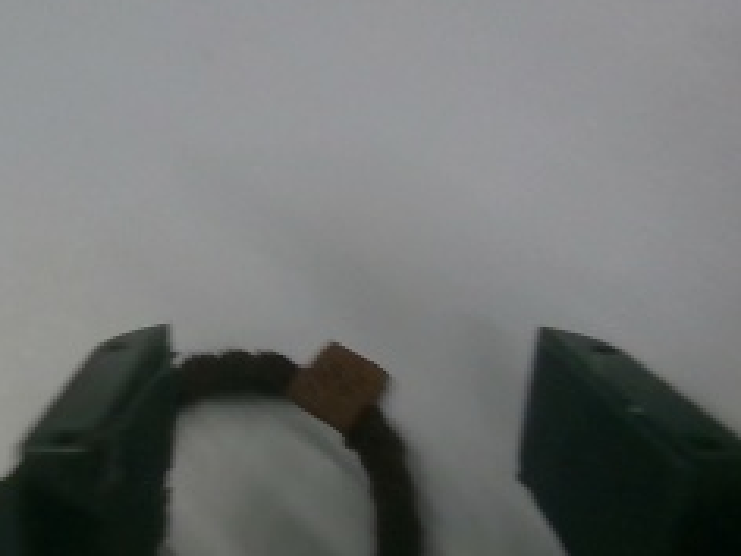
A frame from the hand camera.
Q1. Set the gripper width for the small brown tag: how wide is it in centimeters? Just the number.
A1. 1.3

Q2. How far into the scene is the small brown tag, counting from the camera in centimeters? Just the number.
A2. 13.1

